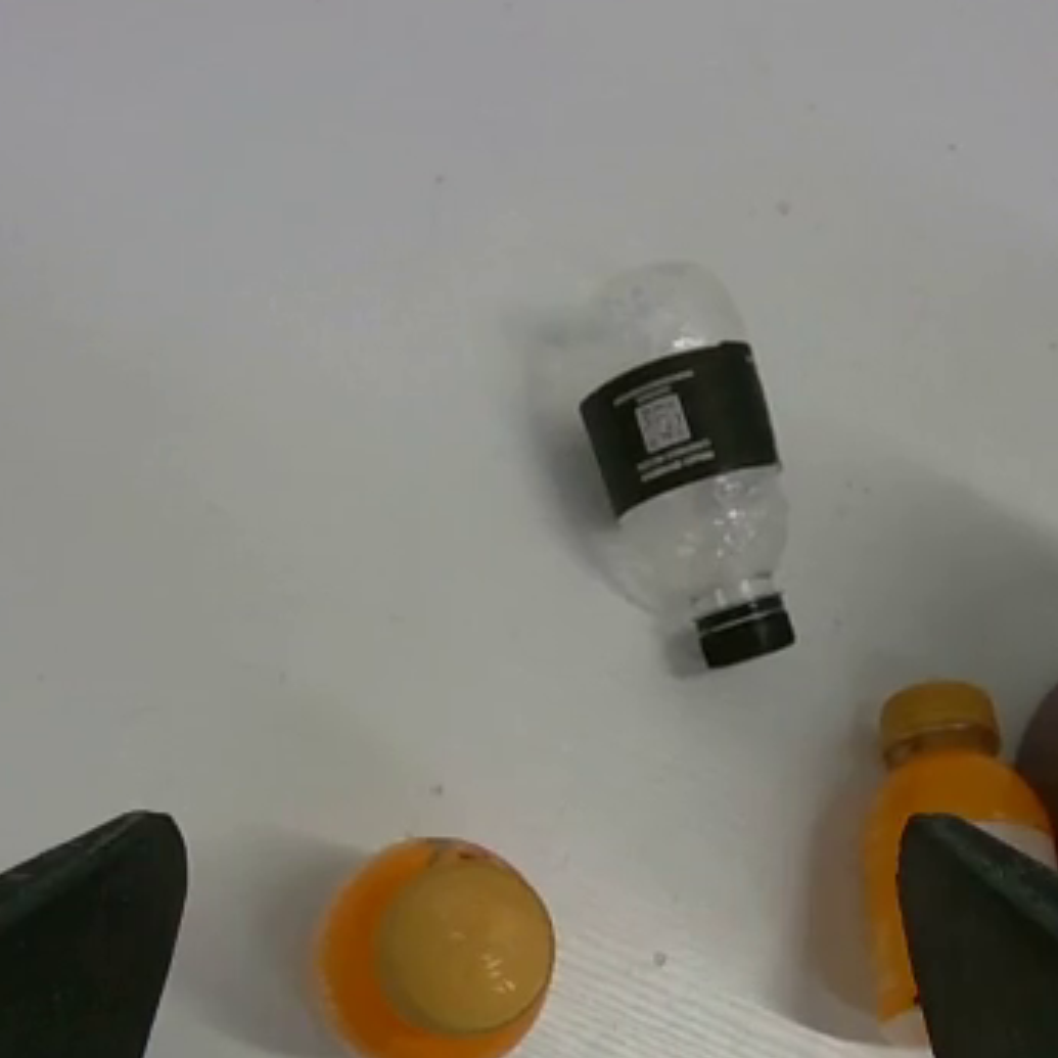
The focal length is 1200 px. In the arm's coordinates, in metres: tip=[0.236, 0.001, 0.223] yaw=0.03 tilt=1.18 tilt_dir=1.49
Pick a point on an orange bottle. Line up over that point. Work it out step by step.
Orange bottle: pixel (437, 943)
Where the gripper would land: (394, 940)
Error right in the picture ~ 0.010 m
Error up in the picture ~ 0.000 m
Picture right, in the arm's axes = (cos(yaw), sin(yaw)) = (cos(0.03), sin(0.03)) = (1.000, 0.030)
Picture up, in the arm's axes = (-sin(yaw), cos(yaw)) = (-0.030, 1.000)
Move = error right * picture right + error up * picture up = 0.010 * (1.000, 0.030) + 0.000 * (-0.030, 1.000) = (0.010, 0.000) m
Goal = tip + move = (0.236, 0.001) + (0.010, 0.000) = (0.246, 0.001) m
Distance to move = sqrt(0.010**2 + 0.000**2) = 0.010 m
Lined up before moving (within 0.02 m)? 0.010 < 0.02, so yes
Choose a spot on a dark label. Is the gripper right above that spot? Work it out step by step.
Dark label: pixel (676, 421)
Where the gripper would land: (394, 940)
Error right in the picture ~ 0.084 m
Error up in the picture ~ 0.165 m
Picture right, in the arm's axes = (cos(yaw), sin(yaw)) = (cos(0.03), sin(0.03)) = (1.000, 0.030)
Picture up, in the arm's axes = (-sin(yaw), cos(yaw)) = (-0.030, 1.000)
Move = error right * picture right + error up * picture up = 0.084 * (1.000, 0.030) + 0.165 * (-0.030, 1.000) = (0.079, 0.168) m
Goal = tip + move = (0.236, 0.001) + (0.079, 0.168) = (0.315, 0.169) m
Distance to move = sqrt(0.079**2 + 0.168**2) = 0.186 m
Lined up (within 0.02 m)? 0.186 >= 0.02, so no
